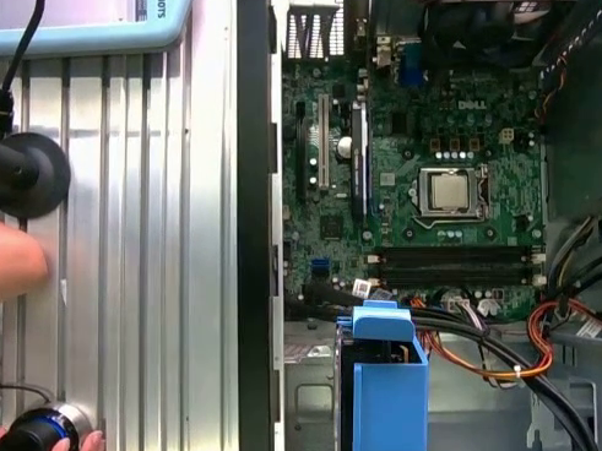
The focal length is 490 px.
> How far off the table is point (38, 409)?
22 mm
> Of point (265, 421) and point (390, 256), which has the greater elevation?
point (265, 421)
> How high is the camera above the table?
460 mm
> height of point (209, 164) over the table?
0 mm
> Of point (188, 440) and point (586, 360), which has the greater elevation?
point (586, 360)
